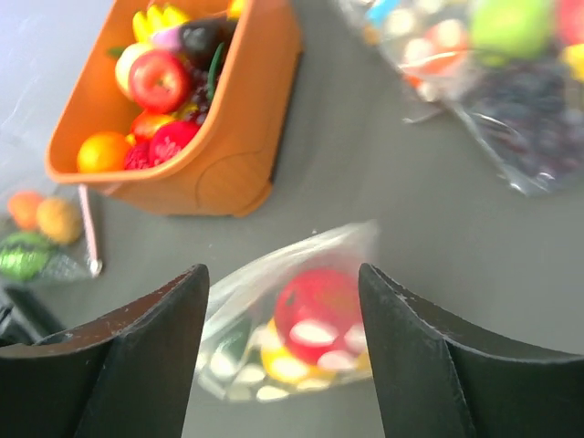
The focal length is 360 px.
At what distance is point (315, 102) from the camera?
0.523 m

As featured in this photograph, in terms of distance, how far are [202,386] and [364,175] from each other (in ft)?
1.070

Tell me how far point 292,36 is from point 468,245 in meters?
0.377

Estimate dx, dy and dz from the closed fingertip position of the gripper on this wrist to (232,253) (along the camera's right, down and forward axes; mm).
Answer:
(-77, 22, 336)

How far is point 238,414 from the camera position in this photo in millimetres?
400

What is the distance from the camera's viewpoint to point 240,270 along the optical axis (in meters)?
0.469

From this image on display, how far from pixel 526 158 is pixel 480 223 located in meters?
0.078

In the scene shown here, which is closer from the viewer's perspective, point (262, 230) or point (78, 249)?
point (262, 230)

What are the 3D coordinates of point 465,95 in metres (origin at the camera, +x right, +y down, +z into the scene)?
(0.176, -0.128, 0.359)

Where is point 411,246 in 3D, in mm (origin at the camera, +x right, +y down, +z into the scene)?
(131, 27, 389)

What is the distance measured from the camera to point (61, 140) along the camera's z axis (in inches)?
18.50

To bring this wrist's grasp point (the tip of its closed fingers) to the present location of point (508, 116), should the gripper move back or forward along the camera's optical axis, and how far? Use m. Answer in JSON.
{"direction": "forward", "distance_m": 0.171}

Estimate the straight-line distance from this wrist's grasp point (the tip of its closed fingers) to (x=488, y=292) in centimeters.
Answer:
27.7

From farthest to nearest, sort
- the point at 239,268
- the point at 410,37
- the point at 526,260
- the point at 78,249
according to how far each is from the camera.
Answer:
the point at 78,249
the point at 239,268
the point at 410,37
the point at 526,260

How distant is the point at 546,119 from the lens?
1.042 feet

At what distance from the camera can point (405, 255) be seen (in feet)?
1.274

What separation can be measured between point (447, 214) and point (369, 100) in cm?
19.6

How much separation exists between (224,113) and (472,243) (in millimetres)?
286

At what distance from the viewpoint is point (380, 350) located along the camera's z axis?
0.116 m

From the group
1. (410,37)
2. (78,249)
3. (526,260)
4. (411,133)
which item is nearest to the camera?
(526,260)

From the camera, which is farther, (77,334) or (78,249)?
(78,249)

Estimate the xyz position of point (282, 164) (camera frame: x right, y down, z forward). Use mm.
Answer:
(-13, -81, 506)

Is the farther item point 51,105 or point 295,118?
point 51,105

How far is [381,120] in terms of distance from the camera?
0.465m

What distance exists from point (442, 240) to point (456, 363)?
34.0cm

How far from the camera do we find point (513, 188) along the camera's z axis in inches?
14.46

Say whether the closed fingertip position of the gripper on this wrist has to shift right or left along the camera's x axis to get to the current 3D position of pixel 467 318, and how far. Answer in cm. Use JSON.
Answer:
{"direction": "right", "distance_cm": 17.3}
